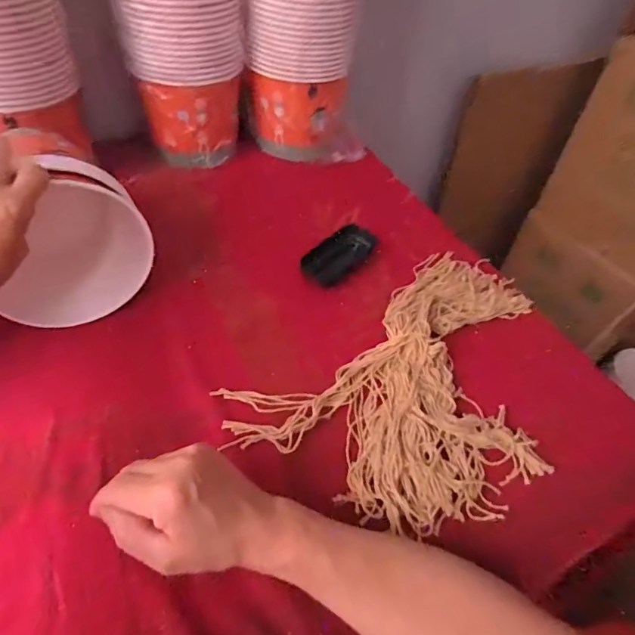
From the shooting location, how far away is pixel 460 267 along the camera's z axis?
0.599 m

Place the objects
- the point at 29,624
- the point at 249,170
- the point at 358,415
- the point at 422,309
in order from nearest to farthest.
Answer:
the point at 29,624, the point at 358,415, the point at 422,309, the point at 249,170

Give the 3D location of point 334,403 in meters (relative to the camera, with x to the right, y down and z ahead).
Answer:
(0.017, 0.086, 0.466)

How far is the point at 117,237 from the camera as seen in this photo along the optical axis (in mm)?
570

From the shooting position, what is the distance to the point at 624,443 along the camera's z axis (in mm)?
540

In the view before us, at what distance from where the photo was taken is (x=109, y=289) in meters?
0.568

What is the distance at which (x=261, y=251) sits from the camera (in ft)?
2.112

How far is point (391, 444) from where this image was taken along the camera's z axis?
42.4 cm

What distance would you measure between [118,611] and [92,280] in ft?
1.172

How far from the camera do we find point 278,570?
1.034 feet

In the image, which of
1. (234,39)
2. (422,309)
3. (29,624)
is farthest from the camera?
(234,39)

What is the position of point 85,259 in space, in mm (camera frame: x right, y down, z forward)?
(-274, -68, 551)

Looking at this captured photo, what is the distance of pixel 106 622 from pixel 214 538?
12.3 cm

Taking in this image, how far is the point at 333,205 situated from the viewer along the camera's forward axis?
692 mm

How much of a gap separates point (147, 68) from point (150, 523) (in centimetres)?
56.5

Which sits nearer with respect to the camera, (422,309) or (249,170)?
(422,309)

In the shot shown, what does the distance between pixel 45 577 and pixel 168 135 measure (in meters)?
0.560

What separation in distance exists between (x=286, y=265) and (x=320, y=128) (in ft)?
0.788

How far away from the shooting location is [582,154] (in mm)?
1024

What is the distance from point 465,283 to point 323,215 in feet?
0.762

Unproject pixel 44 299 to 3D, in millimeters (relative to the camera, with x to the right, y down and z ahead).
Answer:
(-303, -20, 519)

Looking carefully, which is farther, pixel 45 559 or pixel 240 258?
pixel 240 258

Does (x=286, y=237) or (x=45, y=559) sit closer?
(x=45, y=559)
